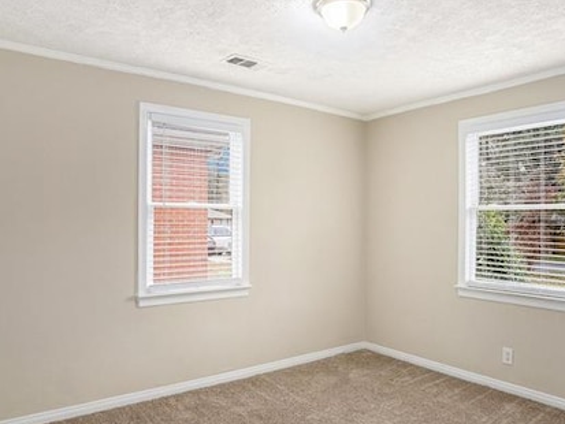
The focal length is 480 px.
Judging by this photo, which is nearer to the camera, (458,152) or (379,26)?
(379,26)

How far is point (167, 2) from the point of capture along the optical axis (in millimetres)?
2585

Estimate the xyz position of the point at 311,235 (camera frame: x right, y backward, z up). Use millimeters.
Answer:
(293, -4765, -239)

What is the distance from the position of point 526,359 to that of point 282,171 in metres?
2.61

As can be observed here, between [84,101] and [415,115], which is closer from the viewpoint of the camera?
[84,101]

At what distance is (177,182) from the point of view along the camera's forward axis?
3.96 m

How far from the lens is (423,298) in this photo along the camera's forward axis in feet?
14.8

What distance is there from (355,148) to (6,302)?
136 inches

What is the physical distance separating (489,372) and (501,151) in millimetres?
1871

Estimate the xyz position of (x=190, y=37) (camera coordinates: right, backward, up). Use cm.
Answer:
(-58, -309, 112)

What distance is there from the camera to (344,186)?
5020mm

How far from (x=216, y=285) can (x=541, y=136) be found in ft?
9.56

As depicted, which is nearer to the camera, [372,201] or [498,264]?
[498,264]

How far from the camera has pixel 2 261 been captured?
10.5ft

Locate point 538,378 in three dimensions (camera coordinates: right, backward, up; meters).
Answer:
(1.97, -3.58, -1.28)

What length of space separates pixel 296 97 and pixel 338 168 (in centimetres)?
89

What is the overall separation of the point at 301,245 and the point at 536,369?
7.45 ft

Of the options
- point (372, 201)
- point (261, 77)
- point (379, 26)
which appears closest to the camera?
point (379, 26)

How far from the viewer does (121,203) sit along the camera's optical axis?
3655mm

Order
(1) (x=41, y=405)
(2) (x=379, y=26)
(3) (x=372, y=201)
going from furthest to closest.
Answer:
(3) (x=372, y=201), (1) (x=41, y=405), (2) (x=379, y=26)

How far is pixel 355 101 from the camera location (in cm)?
461

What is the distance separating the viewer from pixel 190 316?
3991 mm

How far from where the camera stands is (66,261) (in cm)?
343
